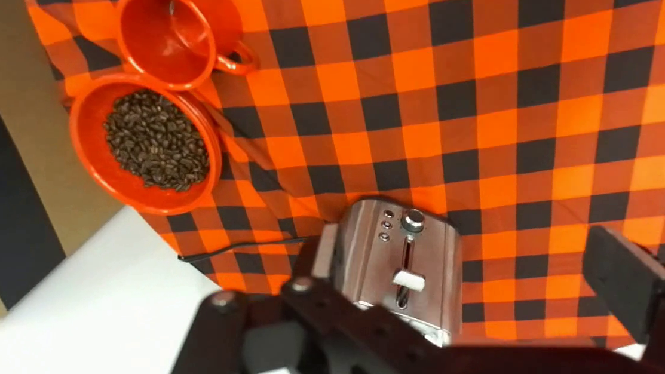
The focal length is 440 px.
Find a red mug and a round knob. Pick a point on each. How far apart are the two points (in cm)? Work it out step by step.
Red mug: at (178, 37), depth ~ 44.5 cm
Round knob: at (412, 221), depth ~ 48.3 cm
Offset across the image ~ 30.6 cm
Depth offset = 48.3 - 44.5 = 3.8 cm
Total distance = sqrt(offset across the image**2 + depth offset**2) = sqrt(30.6**2 + 3.8**2) = 30.8 cm
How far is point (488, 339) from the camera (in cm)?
63.9
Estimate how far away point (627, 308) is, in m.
0.14
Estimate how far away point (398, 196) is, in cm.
52.7
